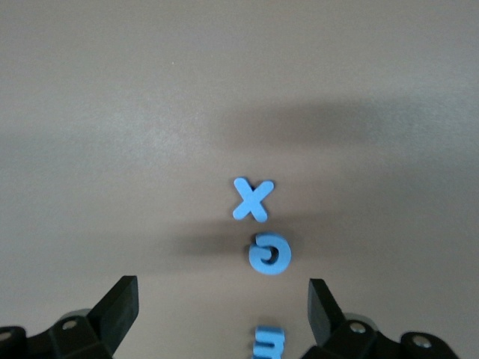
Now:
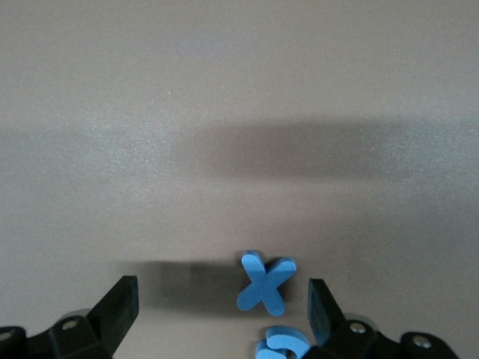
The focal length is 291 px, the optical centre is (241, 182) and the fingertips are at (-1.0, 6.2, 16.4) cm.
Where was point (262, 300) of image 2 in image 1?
[250, 210]
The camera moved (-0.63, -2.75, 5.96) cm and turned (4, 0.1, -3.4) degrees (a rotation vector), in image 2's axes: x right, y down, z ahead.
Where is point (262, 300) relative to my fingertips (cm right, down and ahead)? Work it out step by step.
Match in image 1: (250, 210)
Lens distortion: small
Without the rotation = (250, 210) rotated by (-4, -0.1, 3.4) degrees = (247, 231)
Disparity in y = 231 − 300 = -69 px
Pixels from centre = 231 − 182 = 49 px
Depth = (focal length × move down − pixels from centre × move ahead) ÷ disparity = (291 × (-2.75) − 49 × 5.96) ÷ (-69) = (-800.25 − 292.04) ÷ (-69) = -1092.29 ÷ (-69) = 15.8 cm
Right of the camera = (x − centre x) × depth ÷ focal length = (262 − 241) × 15.8 ÷ 291 = 1.1 cm
Down from the camera = (y − centre y) × depth ÷ focal length = (300 − 182) × 15.8 ÷ 291 = 6.4 cm
Offset = (right, down, depth) − fingertips = (1.1, 6.4, 15.8) − (-1.0, 6.2, 16.4) = (2.1, 0.2, -0.6) cm
Between the fingers? maybe
